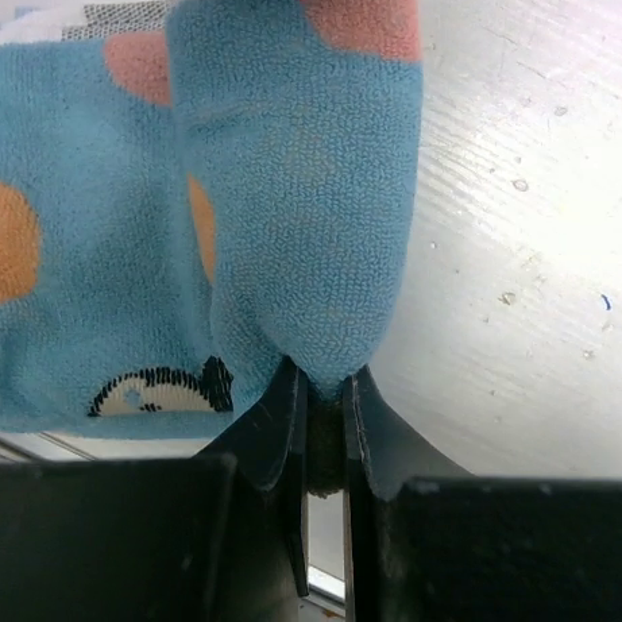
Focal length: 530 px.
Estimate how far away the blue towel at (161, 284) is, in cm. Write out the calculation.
Physical size ≈ 13.4 cm
Endpoints: (161, 2), (161, 437)
Apparent size = 437 - 2 = 435 px
Depth = focal length × physical size / apparent size = 530 × 13.4 / 435 = 16.3 cm
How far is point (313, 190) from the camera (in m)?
0.131
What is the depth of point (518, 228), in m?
0.168
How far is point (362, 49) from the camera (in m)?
0.130
